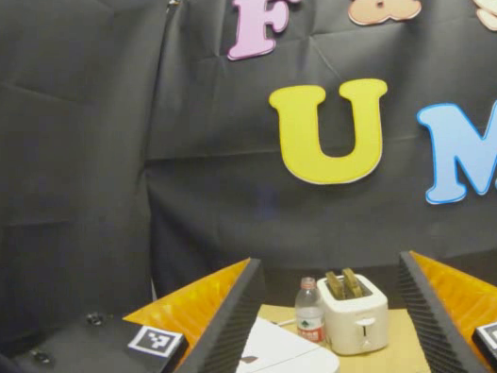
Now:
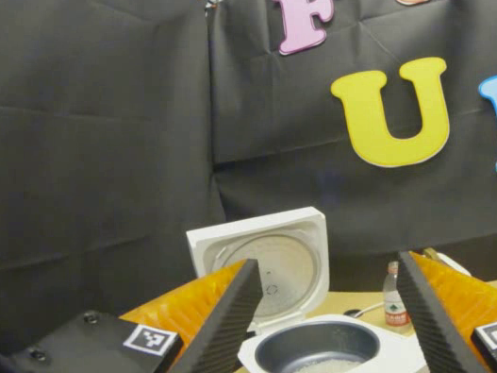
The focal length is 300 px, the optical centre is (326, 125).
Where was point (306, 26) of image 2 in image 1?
[258, 35]
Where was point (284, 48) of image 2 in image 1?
[232, 53]
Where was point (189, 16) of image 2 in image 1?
[150, 9]
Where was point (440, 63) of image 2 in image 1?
[382, 86]
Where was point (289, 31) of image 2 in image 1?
[241, 37]
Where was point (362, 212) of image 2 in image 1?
[285, 226]
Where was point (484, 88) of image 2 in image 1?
[422, 115]
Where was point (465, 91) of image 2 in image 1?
[403, 116]
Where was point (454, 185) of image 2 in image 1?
[378, 208]
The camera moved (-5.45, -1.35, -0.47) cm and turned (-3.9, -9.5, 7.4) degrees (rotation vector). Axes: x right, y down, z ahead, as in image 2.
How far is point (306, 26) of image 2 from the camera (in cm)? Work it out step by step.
In image 1: (258, 35)
Lens distortion: too large to triangulate
Estimated depth ≈ 106.5 cm
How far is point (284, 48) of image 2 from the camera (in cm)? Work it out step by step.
In image 1: (232, 53)
Lens distortion: too large to triangulate
Estimated depth ≈ 108.8 cm
